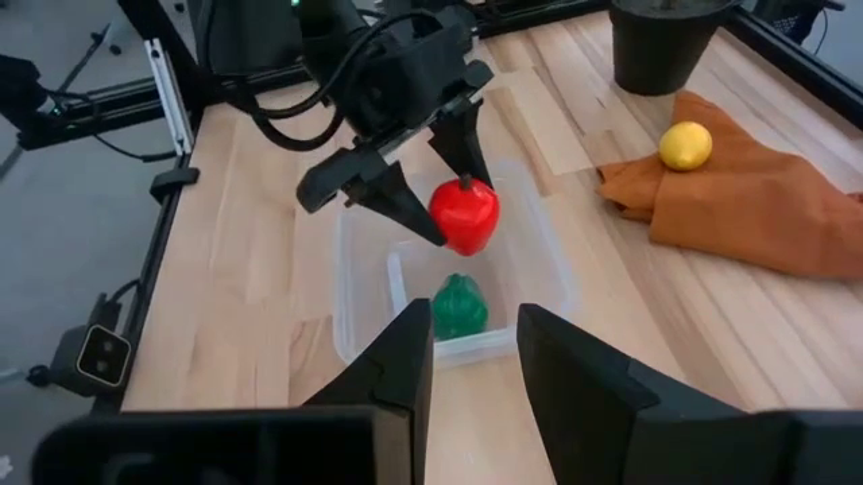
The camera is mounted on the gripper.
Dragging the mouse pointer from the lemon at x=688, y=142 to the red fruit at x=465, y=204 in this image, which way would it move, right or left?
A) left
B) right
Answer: A
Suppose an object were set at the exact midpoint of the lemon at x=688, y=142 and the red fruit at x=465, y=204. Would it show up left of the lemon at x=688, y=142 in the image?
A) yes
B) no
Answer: A
